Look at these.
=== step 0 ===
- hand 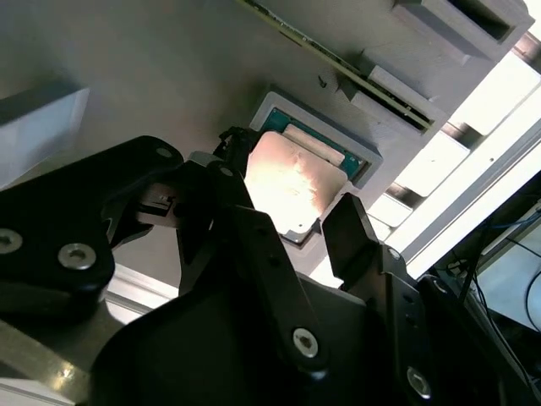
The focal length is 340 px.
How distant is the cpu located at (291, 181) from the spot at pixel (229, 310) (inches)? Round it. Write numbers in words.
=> Three inches
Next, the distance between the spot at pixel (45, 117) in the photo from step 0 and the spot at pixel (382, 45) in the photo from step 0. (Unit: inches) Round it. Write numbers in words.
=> Five inches
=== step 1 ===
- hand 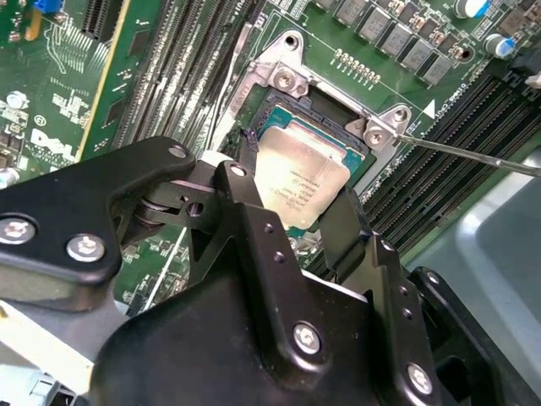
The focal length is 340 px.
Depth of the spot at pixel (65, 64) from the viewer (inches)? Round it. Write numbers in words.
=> Six inches
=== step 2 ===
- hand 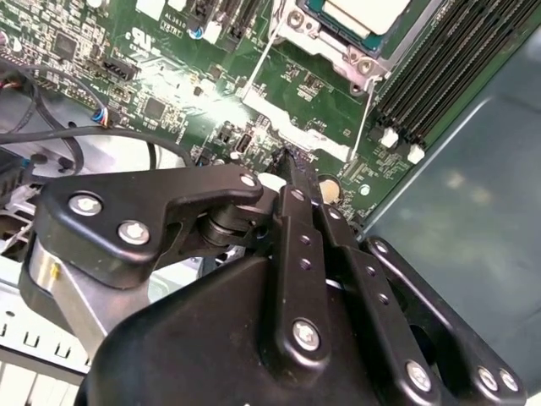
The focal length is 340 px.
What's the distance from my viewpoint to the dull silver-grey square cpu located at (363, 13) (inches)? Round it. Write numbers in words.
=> Seven inches
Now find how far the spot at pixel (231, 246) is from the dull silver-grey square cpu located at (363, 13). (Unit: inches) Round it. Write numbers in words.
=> Six inches
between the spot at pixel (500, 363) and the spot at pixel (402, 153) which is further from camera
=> The spot at pixel (402, 153)
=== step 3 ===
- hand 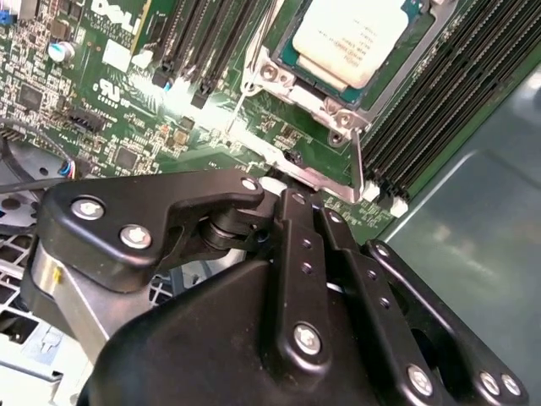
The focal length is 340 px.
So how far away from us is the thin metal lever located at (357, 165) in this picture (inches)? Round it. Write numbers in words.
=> Seven inches
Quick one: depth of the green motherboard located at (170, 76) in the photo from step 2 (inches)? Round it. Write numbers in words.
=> Eight inches
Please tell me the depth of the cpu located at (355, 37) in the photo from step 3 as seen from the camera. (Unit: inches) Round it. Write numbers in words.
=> Six inches
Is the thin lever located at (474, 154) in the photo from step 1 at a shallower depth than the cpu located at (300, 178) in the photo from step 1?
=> Yes
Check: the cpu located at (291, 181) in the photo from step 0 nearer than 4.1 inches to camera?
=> No
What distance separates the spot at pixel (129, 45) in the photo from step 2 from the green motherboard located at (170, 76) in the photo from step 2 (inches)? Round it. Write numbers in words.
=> One inch
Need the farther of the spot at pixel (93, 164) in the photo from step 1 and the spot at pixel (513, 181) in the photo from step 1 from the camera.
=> The spot at pixel (513, 181) in the photo from step 1
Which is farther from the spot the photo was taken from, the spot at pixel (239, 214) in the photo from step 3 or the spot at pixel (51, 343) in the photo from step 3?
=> The spot at pixel (51, 343) in the photo from step 3
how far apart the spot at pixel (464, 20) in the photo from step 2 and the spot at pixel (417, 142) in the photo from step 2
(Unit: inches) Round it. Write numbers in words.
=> Three inches
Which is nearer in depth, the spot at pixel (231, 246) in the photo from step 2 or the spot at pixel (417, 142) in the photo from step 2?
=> The spot at pixel (231, 246) in the photo from step 2
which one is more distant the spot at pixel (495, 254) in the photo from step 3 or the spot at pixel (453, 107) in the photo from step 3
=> The spot at pixel (453, 107) in the photo from step 3
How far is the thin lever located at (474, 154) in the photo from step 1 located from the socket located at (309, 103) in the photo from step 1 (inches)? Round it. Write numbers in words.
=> Three inches
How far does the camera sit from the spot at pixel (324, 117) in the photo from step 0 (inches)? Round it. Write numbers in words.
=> Six inches
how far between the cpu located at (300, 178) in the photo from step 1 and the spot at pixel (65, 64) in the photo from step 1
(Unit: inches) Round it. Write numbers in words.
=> Four inches
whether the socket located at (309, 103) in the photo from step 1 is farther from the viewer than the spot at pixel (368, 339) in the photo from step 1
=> Yes
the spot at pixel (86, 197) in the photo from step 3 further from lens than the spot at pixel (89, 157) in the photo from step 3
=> No
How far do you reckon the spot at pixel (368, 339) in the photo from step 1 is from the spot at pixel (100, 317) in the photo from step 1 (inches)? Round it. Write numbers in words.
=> Two inches
